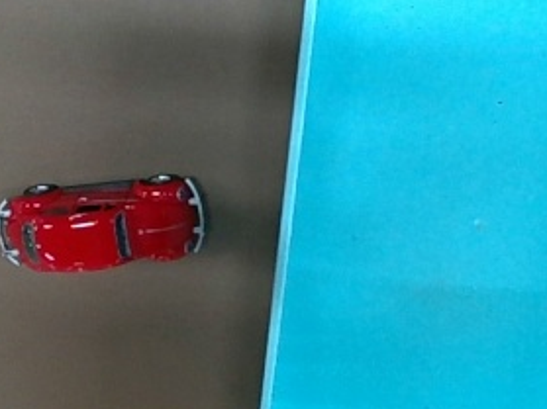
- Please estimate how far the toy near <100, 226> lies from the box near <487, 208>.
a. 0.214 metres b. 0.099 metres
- a
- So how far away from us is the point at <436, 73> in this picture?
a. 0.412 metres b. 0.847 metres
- a
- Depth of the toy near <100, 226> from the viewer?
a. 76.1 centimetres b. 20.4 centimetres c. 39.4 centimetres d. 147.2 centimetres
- c
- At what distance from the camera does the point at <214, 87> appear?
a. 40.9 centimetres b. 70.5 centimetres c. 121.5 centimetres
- a
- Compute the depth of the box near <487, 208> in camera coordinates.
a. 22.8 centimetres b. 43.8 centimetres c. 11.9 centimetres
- b
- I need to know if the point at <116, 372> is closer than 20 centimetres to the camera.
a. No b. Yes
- a
